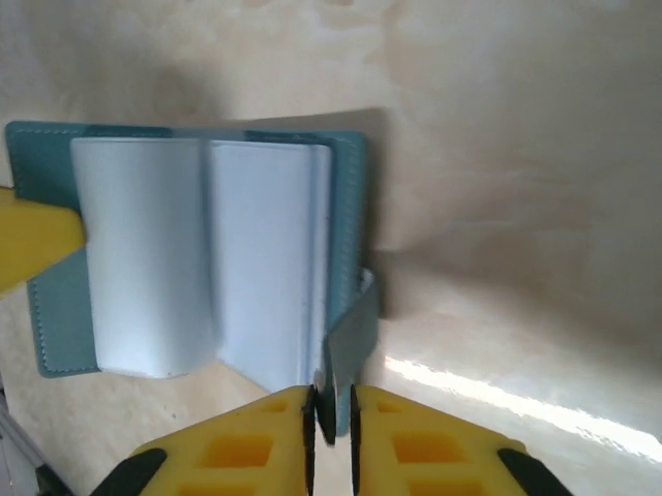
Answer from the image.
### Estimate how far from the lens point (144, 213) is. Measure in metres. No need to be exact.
Approximately 0.15 metres.

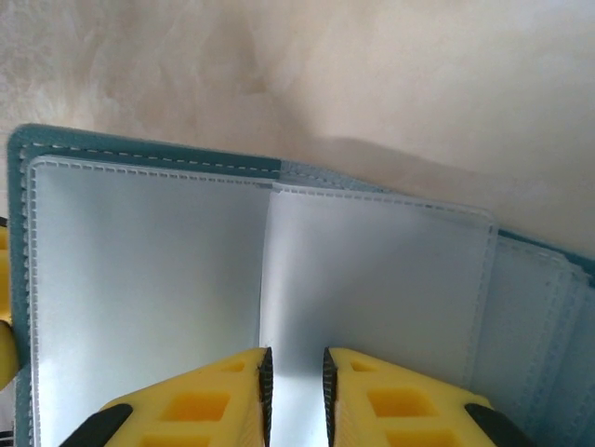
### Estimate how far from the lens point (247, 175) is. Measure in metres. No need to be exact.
Approximately 0.09 metres.

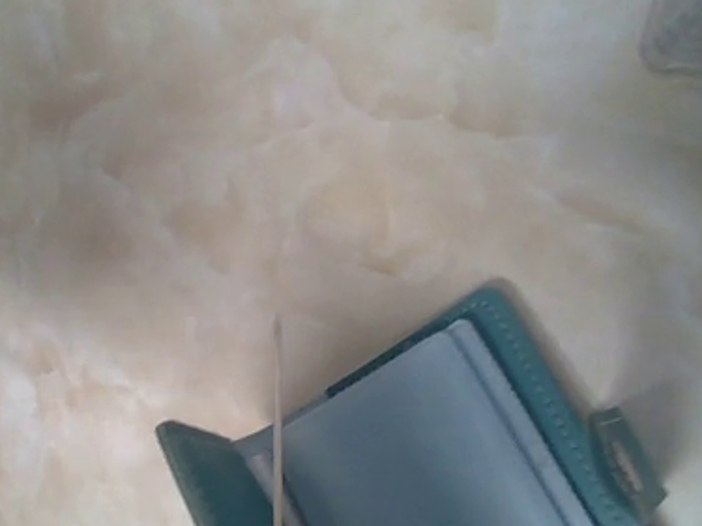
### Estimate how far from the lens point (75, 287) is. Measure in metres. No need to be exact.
Approximately 0.27 metres.

